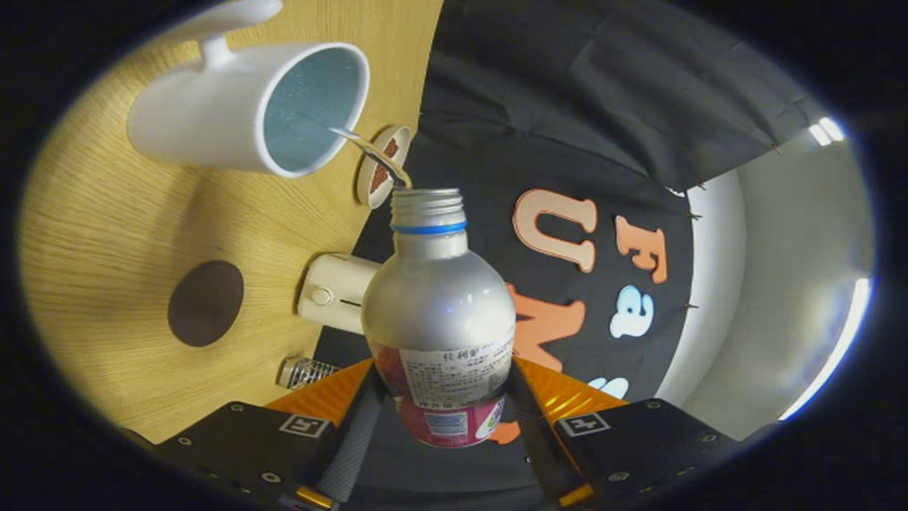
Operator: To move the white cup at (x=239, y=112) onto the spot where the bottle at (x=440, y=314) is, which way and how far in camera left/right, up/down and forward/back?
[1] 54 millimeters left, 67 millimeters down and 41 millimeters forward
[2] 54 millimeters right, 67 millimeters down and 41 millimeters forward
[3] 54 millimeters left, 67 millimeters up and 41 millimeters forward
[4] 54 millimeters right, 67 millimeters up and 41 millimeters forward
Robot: 2
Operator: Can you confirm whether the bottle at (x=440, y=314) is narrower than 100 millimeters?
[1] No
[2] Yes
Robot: 2
